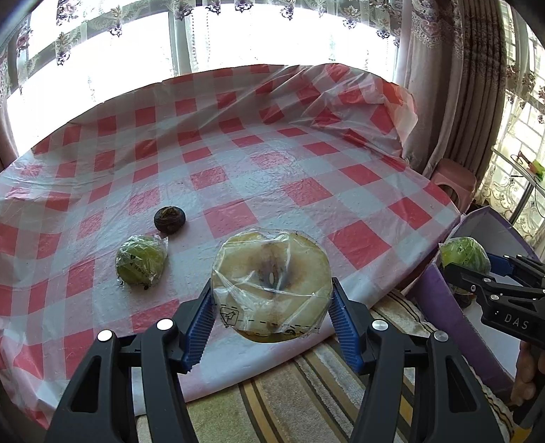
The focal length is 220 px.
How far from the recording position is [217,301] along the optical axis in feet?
0.314

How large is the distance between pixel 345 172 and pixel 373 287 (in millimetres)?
219

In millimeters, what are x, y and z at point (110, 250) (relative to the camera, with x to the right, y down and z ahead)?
(-218, 37, 232)

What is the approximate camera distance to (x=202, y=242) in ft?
0.787

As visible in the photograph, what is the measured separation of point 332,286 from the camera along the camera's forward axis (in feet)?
0.347

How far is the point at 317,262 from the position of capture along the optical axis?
0.111m

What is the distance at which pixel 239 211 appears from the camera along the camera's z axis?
0.278 metres

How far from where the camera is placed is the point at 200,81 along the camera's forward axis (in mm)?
495

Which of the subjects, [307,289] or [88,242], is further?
[88,242]

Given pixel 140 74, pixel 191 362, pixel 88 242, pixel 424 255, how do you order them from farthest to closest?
1. pixel 140 74
2. pixel 88 242
3. pixel 424 255
4. pixel 191 362

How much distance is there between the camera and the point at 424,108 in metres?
0.770

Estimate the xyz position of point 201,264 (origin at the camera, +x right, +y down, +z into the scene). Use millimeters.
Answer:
(-75, 45, 218)

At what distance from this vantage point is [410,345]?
0.060m

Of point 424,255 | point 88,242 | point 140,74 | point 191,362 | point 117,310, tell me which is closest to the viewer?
point 191,362

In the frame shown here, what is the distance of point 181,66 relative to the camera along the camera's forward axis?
530 millimetres

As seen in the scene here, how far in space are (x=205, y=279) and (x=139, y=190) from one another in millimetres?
241

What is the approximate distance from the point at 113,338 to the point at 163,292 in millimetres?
147

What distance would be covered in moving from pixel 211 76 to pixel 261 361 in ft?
2.148

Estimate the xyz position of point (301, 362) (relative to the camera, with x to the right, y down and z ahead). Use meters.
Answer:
(0.023, 0.111, 0.144)

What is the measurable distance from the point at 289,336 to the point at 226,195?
246 millimetres

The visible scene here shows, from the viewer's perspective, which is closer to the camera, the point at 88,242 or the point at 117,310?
the point at 117,310

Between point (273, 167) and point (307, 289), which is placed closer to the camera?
point (307, 289)

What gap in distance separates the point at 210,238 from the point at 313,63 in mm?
793
